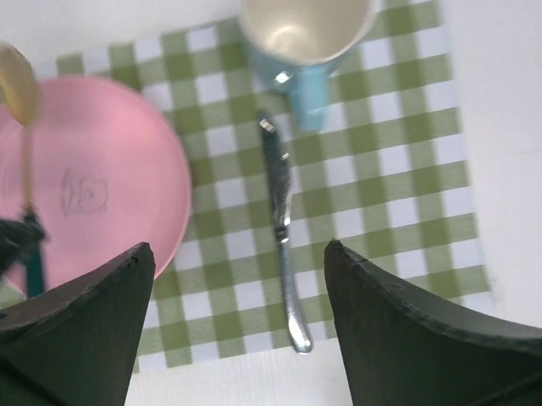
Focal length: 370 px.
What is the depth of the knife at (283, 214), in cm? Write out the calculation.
True span ≈ 21.7 cm
Edge pixels: (270, 116), (303, 353)
Apparent span = sqrt((303 - 270)^2 + (353 - 116)^2) = 239 px
Distance from the camera = focal length * true span / apparent span = 370 * 21.7 / 239 = 33.6 cm
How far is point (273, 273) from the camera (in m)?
0.33
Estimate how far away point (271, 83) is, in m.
0.30
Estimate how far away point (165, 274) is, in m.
0.33
